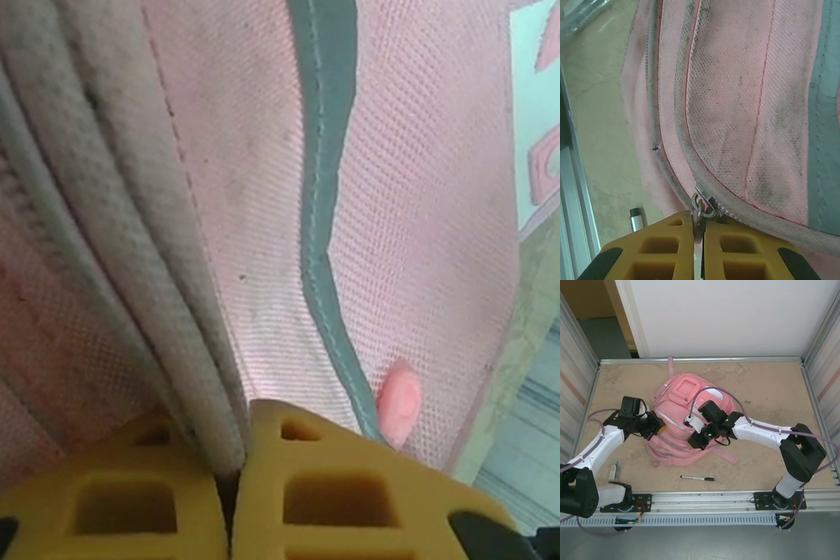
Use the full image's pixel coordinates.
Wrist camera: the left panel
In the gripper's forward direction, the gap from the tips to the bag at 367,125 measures 0.06 m.
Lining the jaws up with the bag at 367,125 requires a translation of 0.03 m right and 0.02 m up.
